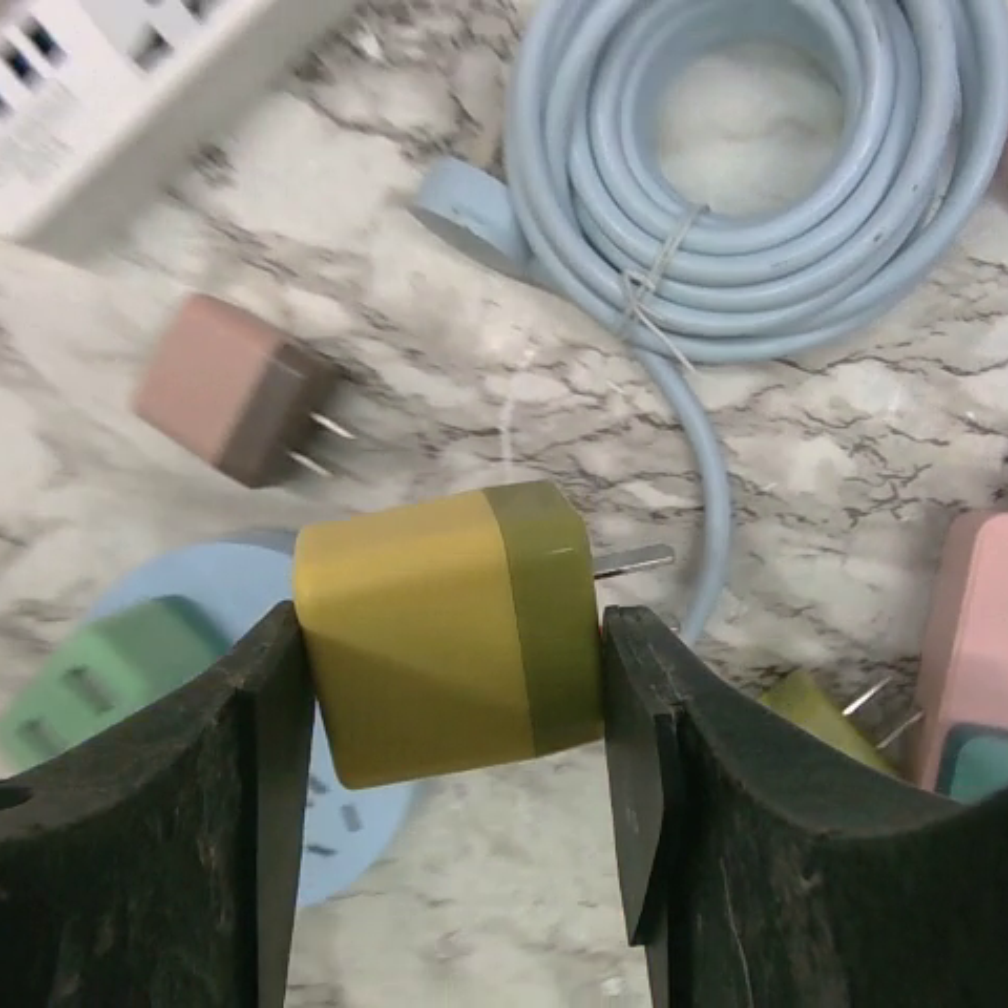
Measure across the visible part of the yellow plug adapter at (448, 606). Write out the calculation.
Actual span ≈ 4.2 cm
Edge pixels: (426, 502), (483, 767)
Apparent span = √((483 - 426)² + (767 - 502)²) = 271 px
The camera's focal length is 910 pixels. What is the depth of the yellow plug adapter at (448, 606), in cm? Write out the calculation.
Distance from the camera = focal length × actual span / apparent span = 910 × 4.2 / 271 = 14.1 cm
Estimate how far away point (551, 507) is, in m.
0.139
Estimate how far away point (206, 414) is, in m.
0.250
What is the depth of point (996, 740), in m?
0.213
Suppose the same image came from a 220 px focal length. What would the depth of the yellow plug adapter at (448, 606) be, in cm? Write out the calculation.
Distance from the camera = focal length × actual span / apparent span = 220 × 4.2 / 271 = 3.4 cm
